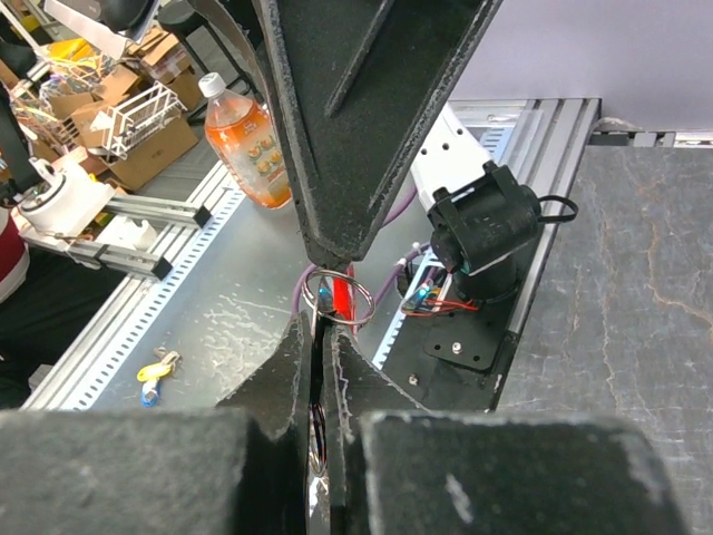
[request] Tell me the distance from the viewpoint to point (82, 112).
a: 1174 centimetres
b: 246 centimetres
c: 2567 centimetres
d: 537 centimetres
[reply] b
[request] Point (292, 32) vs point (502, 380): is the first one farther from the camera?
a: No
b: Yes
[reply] a
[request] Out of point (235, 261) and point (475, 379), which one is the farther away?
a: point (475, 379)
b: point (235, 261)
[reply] b
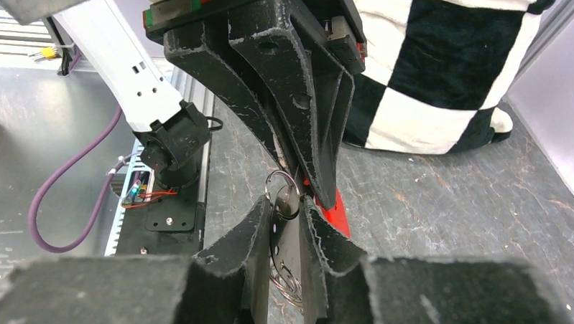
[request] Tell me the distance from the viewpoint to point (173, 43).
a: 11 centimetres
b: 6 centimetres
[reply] a
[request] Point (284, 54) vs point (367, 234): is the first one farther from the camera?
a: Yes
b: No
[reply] b
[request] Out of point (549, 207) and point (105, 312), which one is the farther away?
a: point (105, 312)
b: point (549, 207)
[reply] b
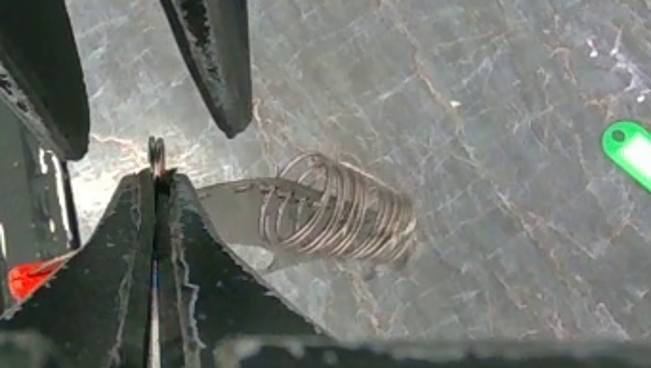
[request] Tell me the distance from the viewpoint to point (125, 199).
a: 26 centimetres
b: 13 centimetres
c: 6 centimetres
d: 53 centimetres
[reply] b
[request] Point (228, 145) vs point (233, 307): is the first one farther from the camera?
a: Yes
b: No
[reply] a
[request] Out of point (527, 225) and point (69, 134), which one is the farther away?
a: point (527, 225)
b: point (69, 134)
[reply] a
